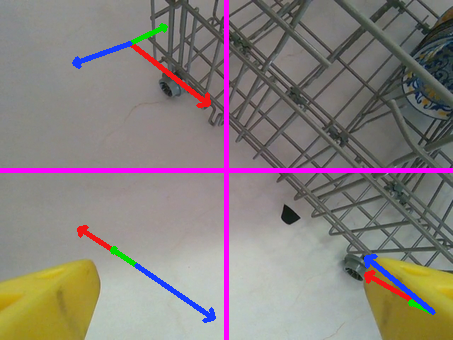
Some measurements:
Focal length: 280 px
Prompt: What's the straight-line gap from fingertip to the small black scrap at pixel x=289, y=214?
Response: 27.9 cm

